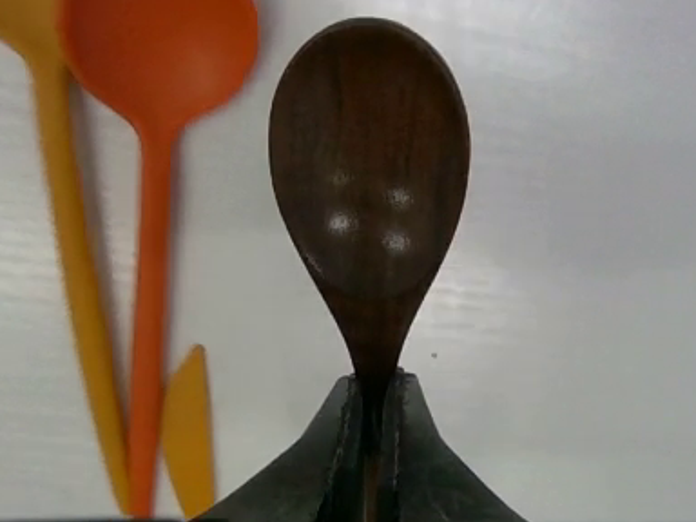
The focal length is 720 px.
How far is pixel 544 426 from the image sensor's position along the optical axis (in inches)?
9.08

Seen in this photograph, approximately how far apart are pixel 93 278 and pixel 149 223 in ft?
0.073

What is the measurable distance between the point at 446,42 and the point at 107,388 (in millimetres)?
132

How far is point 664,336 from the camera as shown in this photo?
0.725 ft

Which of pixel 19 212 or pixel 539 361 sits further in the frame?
pixel 539 361

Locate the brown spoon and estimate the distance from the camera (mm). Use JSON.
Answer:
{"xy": [368, 160], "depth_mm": 119}

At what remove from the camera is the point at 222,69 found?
17.5 centimetres

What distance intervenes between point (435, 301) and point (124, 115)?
0.319 ft

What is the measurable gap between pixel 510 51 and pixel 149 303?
0.116 metres

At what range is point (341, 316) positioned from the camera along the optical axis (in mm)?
132

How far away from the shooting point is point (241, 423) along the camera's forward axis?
220mm

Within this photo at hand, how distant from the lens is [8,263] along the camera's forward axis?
0.195 meters

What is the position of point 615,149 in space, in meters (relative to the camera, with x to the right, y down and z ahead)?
(0.075, -0.031, 0.196)

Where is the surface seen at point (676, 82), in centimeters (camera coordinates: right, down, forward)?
(8.9, -4.9, 19.0)

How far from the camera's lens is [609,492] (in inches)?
9.64

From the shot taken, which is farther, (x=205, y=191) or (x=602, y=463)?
(x=602, y=463)

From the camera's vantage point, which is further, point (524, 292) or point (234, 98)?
point (524, 292)

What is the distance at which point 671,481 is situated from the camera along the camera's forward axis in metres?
0.246
